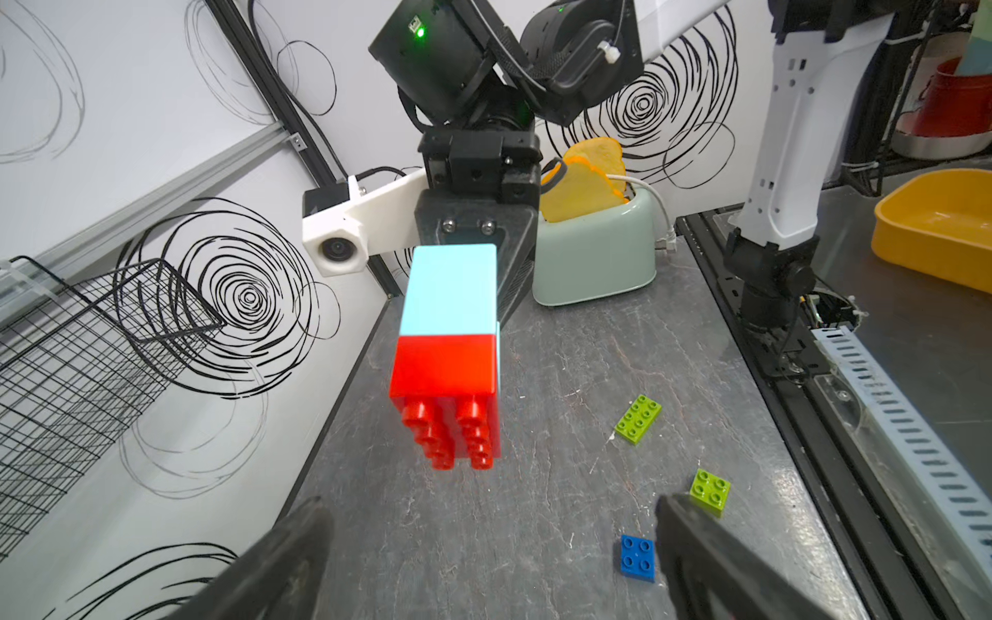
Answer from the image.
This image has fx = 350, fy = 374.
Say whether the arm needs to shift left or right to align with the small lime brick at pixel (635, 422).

right

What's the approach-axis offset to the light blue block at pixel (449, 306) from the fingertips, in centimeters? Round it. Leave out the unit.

4

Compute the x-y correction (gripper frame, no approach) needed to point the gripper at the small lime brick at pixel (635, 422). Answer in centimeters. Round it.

right by 19, then down by 24

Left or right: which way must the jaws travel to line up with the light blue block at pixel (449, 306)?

left

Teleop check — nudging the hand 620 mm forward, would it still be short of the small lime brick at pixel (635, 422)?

No.

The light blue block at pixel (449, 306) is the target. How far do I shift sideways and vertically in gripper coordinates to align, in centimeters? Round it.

left by 1, then up by 4

